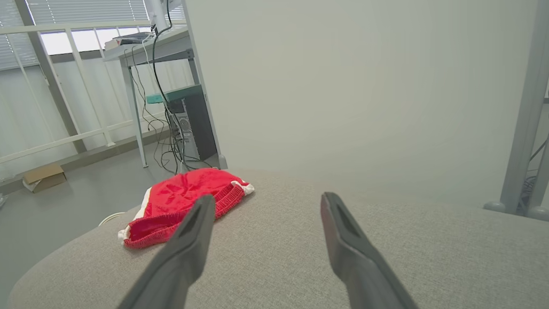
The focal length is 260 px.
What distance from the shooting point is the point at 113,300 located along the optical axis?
0.287m

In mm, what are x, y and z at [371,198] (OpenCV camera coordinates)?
(150, 68, 411)

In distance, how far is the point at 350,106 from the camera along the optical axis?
68.3 cm

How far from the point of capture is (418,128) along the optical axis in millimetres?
608

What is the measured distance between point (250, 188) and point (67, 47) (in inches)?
77.34

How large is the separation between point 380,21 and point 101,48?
6.388 feet

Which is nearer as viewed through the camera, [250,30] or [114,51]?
[250,30]

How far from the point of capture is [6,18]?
144.9 cm

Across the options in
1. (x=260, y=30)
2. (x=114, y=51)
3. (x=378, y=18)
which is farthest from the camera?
(x=114, y=51)

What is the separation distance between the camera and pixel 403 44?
0.568 m

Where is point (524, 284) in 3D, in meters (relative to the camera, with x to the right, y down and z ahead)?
(0.216, 0.112, 0.224)

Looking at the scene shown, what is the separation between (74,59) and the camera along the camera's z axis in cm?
170.7

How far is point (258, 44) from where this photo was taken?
768 mm

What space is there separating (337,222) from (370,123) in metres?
0.630

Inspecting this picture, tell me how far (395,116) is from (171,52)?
2.930 ft

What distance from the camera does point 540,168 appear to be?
0.506 m

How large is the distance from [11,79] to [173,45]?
1.338 m

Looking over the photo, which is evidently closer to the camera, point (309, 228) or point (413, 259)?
point (413, 259)

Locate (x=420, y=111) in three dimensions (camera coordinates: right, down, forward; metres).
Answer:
(0.324, -0.095, 0.594)

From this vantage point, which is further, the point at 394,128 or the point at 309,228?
the point at 394,128

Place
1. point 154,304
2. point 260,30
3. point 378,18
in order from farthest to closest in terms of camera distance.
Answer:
point 260,30 > point 378,18 > point 154,304

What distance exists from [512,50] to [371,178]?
389 millimetres

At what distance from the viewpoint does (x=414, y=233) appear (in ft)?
1.022
